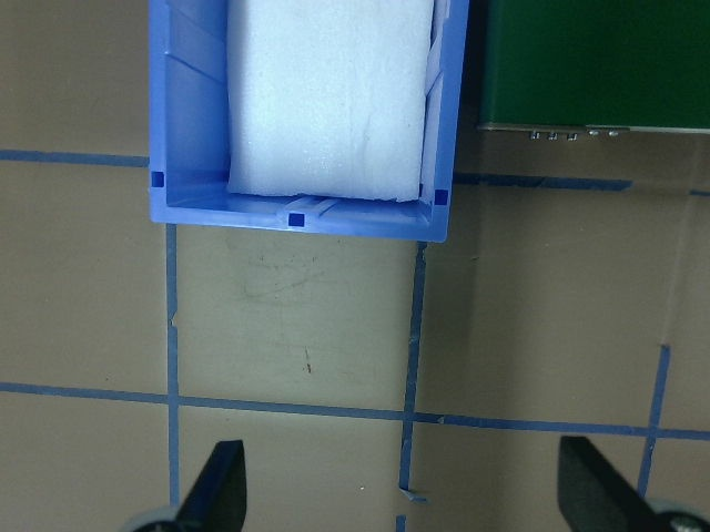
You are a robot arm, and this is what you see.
### I'd like the distance from the camera to point (355, 143). Measure in centimetres.
About 43.6 cm

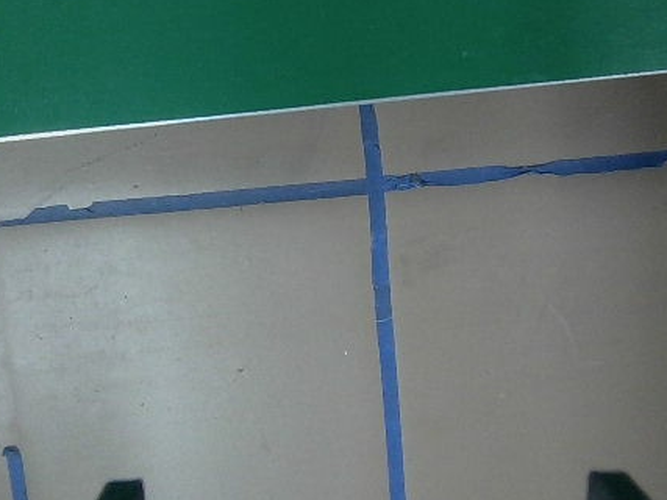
### I'd like the distance from the camera to point (658, 250). Measure in centimetres.
About 45.2 cm

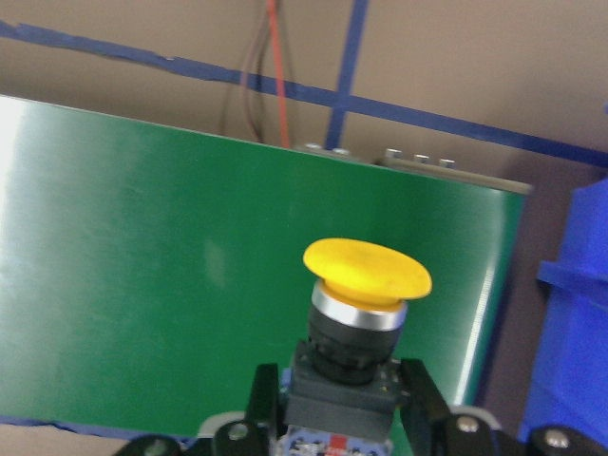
### I'd like the distance from the camera to point (538, 47). Measure in centimetres.
About 28.6 cm

